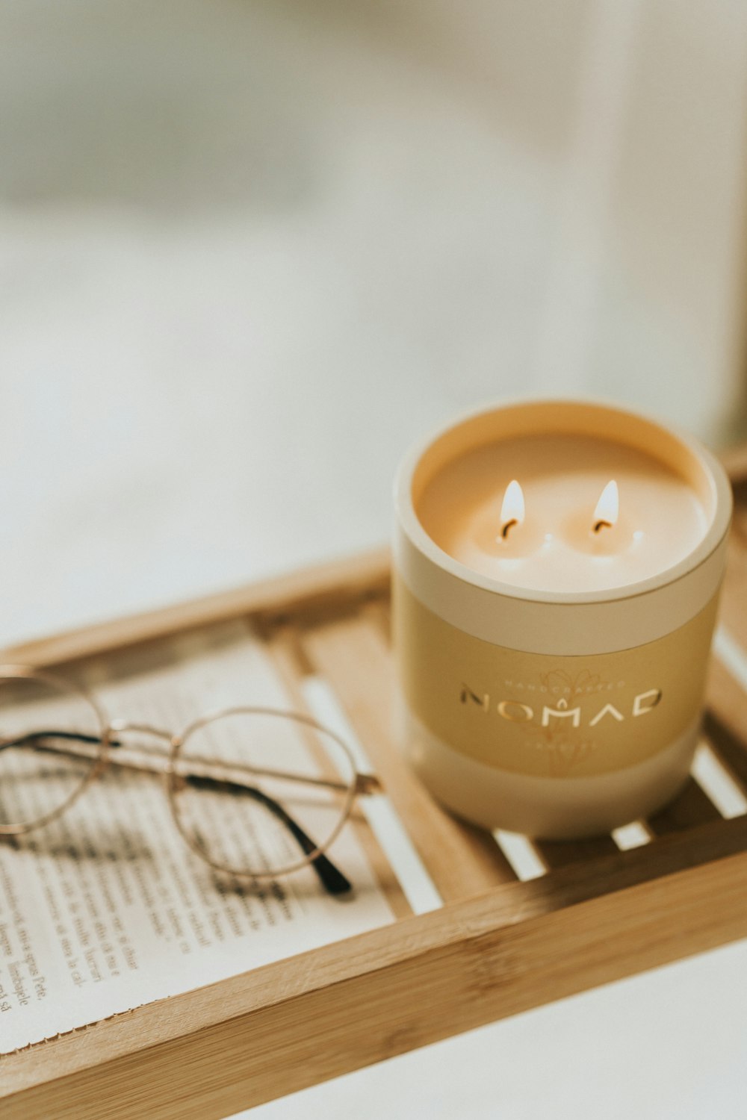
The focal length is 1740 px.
Query: Test: the candle jar at (554, 616) width greater than 180 millimetres?
Result: No.
Query: Need depth of the gold candle label at (550, 696) from the camera. I need it in millimetres. Say it as you would aloud.
Result: Four hundred forty-two millimetres.
Query: Quick check: the eyeglass lens at (260, 790) wider than 70 millimetres?
Result: No.
Query: What distance is the candle jar at (554, 616) from the camera at in millimetres? Say it as you would aloud.
Result: Four hundred twenty-seven millimetres.
